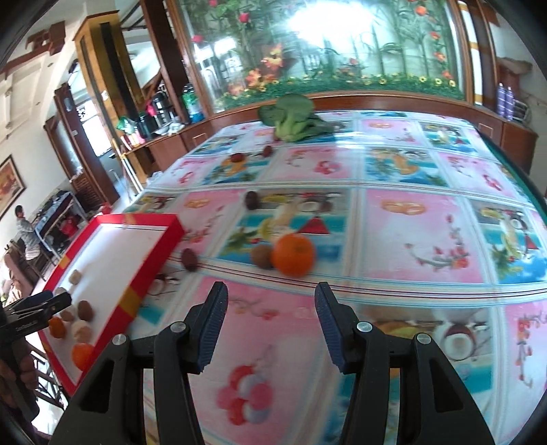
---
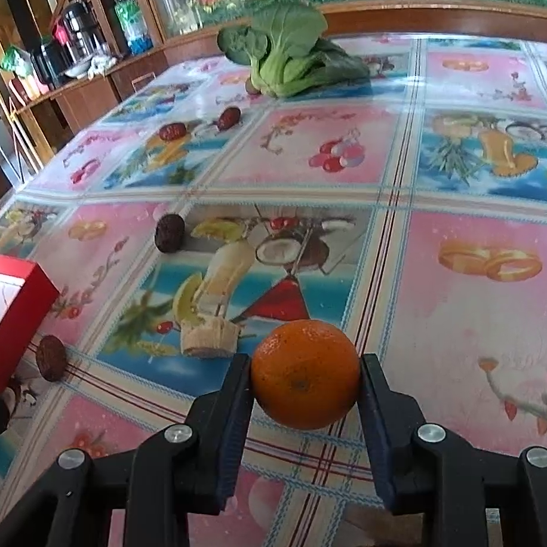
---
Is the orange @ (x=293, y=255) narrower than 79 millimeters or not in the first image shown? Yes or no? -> yes
